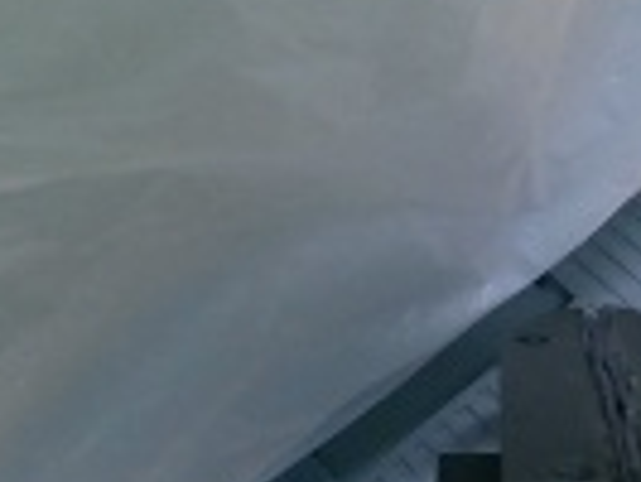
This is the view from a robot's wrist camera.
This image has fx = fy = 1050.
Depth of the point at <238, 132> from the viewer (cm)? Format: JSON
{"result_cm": 6.1}
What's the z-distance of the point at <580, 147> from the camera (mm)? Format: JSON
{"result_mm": 94}
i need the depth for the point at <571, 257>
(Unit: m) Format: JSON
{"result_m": 0.124}
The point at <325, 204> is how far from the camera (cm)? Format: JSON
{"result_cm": 7.5}
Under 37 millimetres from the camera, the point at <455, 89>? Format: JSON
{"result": false}
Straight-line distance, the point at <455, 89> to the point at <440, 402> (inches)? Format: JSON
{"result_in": 2.2}
